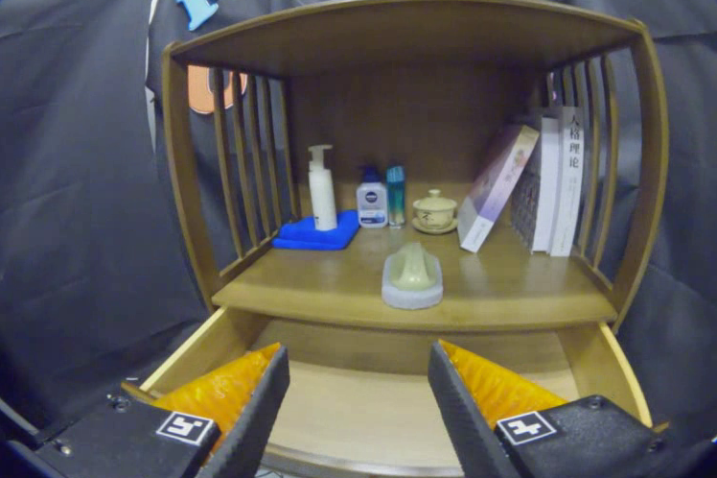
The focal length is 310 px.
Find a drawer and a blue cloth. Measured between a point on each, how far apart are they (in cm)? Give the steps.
Drawer: pixel (357, 434), depth ≈ 27.8 cm
Blue cloth: pixel (297, 237), depth ≈ 55.0 cm
Difference in the image plane ≈ 27.5 cm
Depth difference = 55.0 − 27.8 = 27.2 cm
Distance = √(difference in the image plane² + depth difference²) = √(27.5² + 27.2²) = 38.7 cm
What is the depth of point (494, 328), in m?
0.296
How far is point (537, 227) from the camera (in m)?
0.435
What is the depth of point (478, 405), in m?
0.083
